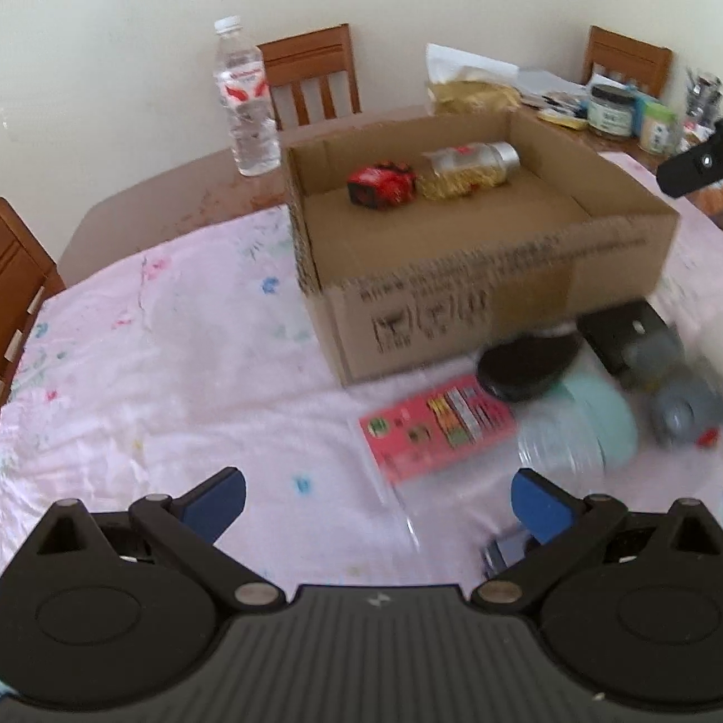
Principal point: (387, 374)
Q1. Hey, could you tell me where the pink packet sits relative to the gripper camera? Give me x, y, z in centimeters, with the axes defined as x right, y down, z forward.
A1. [3.1, 2.8, 21.6]

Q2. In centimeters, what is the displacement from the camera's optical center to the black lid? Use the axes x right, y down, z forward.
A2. [8.3, -0.3, 21.8]

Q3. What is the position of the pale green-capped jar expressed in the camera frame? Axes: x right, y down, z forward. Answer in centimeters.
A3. [10.4, 3.1, 18.9]

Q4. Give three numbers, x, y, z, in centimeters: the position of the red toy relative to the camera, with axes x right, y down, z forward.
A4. [0.4, -16.5, 33.0]

